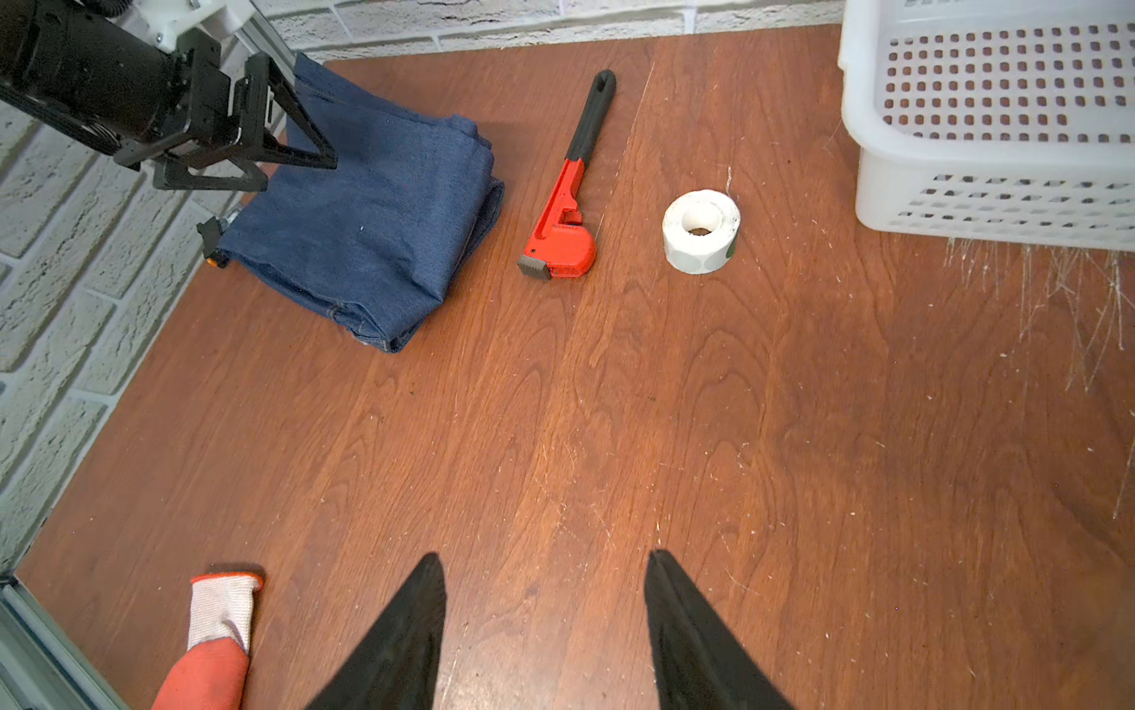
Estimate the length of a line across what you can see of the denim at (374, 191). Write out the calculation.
Real span ≈ 19.8 cm
Edge pixels: (322, 314), (409, 110)
Span in the image = √((409 − 322)² + (314 − 110)²) = 222 px
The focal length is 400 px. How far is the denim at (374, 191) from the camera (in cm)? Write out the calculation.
Depth = focal length × real span ÷ span in the image = 400 × 19.8 ÷ 222 = 35.7 cm
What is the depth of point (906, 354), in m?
0.251
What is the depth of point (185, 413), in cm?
42.8
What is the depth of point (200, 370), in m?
0.445
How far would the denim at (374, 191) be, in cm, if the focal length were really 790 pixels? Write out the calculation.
Depth = focal length × real span ÷ span in the image = 790 × 19.8 ÷ 222 = 70.5 cm
